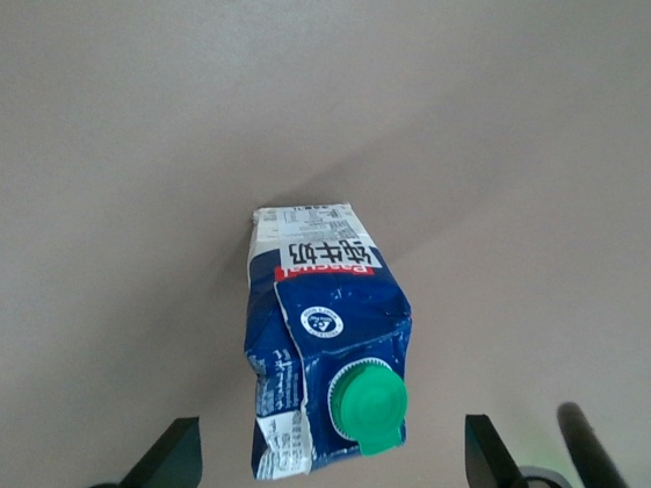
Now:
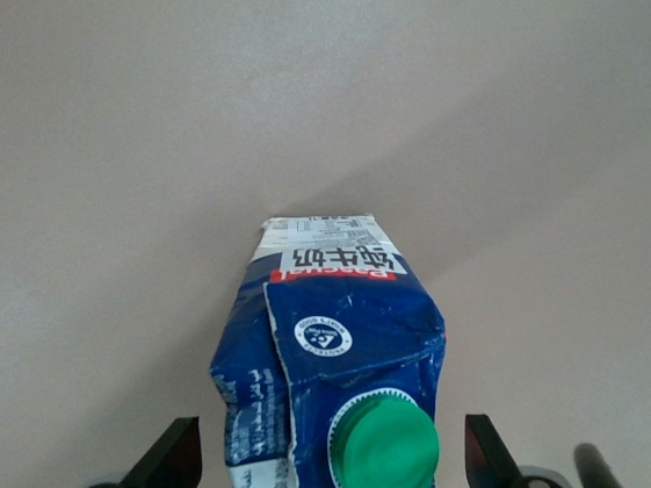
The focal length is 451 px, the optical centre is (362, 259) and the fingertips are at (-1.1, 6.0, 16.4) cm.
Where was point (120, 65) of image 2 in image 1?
[117, 73]
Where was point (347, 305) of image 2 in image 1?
[337, 296]
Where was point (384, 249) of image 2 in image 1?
[362, 242]
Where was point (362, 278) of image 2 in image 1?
[348, 273]
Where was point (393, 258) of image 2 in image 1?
[370, 251]
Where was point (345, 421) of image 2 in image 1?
[341, 383]
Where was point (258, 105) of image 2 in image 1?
[245, 108]
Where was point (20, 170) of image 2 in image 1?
[28, 171]
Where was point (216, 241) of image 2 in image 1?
[212, 229]
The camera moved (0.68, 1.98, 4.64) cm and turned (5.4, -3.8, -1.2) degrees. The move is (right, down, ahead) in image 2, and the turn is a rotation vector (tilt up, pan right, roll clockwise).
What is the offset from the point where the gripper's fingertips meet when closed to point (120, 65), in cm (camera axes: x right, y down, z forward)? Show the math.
Same point in image 1: (117, 73)
Lens distortion: small
With the camera's turn undone = (117, 73) rotated by (-5.4, 3.8, 1.2) degrees = (165, 122)
Shift in y = 122 − 65 = 57 px
Pixels from centre = 122 − 259 = -137 px
Depth = (focal length × move down − pixels from centre × move ahead) ÷ shift = (451 × 1.98 − (-137) × 4.64) ÷ 57 = (892.98 − (-635.68)) ÷ 57 = 1528.66 ÷ 57 = 26.8 cm
Right of the camera ≈ -14.6 cm
Down from the camera ≈ -11.7 cm
Offset = (right, down, depth) − fingertips = (-14.6, -11.7, 26.8) − (-1.1, 6.0, 16.4) = (-13.5, -17.7, 10.4) cm
If I closed now, would that point be between the fingertips? no
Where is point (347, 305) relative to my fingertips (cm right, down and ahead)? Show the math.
Same point in image 1: (337, 296)
Lens distortion: small
With the camera's turn undone = (337, 296) rotated by (-5.4, 3.8, 1.2) degrees = (366, 339)
Shift in y = 339 − 305 = 34 px
Pixels from centre = 339 − 259 = 80 px
Depth = (focal length × move down − pixels from centre × move ahead) ÷ shift = (451 × 1.98 − 80 × 4.64) ÷ 34 = (892.98 − 371.2) ÷ 34 = 521.78 ÷ 34 = 15.3 cm
Right of the camera = (x − centre x) × depth ÷ focal length = (347 − 362) × 15.3 ÷ 451 = -0.5 cm
Down from the camera = (y − centre y) × depth ÷ focal length = (305 − 259) × 15.3 ÷ 451 = 1.6 cm
Offset = (right, down, depth) − fingertips = (-0.5, 1.6, 15.3) − (-1.1, 6.0, 16.4) = (0.6, -4.4, -1.1) cm
If I closed now, would that point be between the fingertips? no
